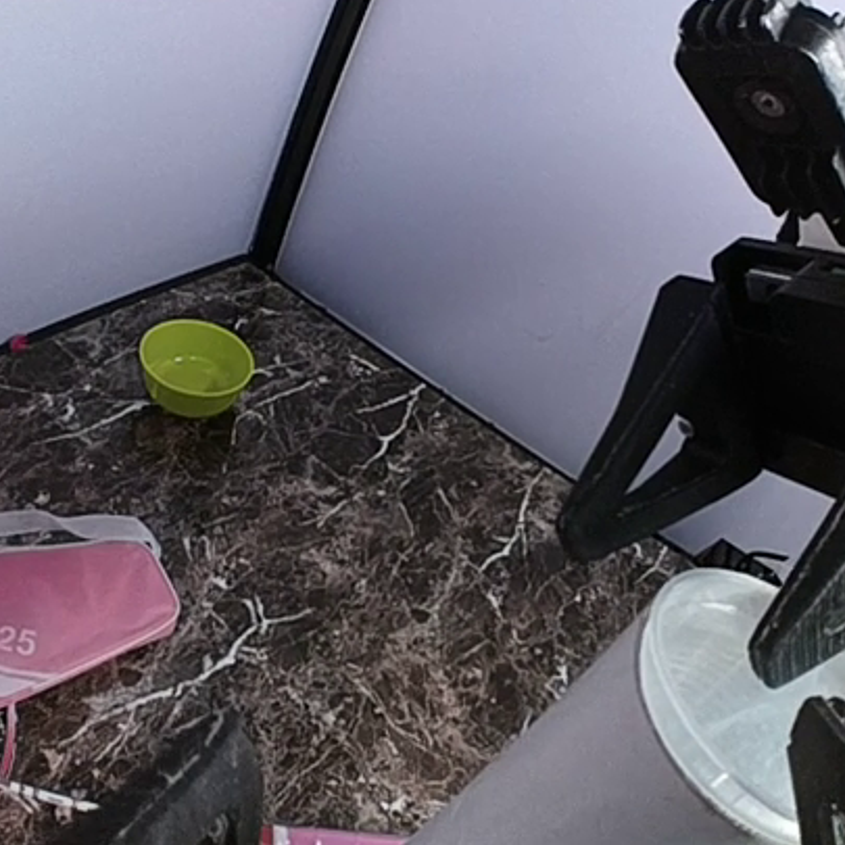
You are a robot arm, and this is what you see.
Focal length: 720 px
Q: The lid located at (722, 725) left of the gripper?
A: no
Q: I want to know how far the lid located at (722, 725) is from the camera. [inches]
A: 4.3 inches
